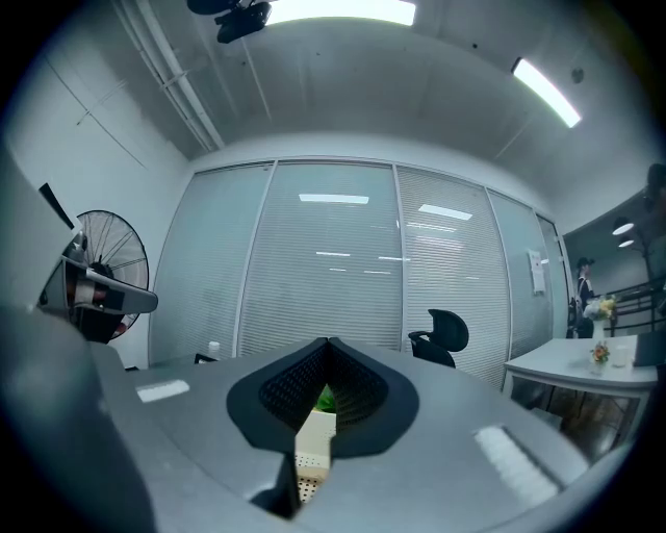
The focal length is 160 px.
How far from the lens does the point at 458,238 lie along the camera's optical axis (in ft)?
3.300

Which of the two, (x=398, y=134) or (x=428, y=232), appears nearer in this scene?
(x=428, y=232)

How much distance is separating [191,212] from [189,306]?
877 mm

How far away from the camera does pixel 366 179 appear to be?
117.4cm

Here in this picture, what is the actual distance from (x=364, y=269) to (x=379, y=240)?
0.728 ft

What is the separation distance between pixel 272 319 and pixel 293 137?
1.709m

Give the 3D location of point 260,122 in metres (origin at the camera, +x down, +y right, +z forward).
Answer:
(-1.745, -0.879, 1.499)

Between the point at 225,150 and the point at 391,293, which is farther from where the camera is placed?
the point at 225,150

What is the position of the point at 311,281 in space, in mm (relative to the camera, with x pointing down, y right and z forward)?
(132, -117, 967)

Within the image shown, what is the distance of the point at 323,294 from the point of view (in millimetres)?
943

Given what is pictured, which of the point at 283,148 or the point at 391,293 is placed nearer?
the point at 391,293

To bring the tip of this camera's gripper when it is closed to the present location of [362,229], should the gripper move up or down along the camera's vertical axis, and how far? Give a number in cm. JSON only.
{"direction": "up", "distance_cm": 26.5}

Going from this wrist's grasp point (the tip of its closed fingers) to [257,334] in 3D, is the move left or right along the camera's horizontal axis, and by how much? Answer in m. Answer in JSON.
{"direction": "left", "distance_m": 0.454}

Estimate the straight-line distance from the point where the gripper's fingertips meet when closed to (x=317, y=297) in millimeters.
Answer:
853

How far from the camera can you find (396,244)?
1011 millimetres

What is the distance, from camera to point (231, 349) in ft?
2.799

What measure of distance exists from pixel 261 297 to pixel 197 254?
0.705 meters

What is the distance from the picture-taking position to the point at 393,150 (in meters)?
1.283

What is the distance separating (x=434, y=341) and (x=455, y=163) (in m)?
1.761

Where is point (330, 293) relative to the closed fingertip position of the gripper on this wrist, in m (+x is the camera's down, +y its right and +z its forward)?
(0.146, 0.007, 0.837)

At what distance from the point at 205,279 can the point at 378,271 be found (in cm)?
124.2

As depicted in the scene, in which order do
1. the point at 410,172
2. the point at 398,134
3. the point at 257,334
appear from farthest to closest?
the point at 398,134 → the point at 410,172 → the point at 257,334

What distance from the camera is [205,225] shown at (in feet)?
3.684

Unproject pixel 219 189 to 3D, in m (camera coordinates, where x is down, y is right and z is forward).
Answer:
(-0.665, -1.050, 1.225)

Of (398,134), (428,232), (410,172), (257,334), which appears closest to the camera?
(257,334)

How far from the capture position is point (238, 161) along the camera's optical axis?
129.5 centimetres

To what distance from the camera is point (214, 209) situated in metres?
1.162
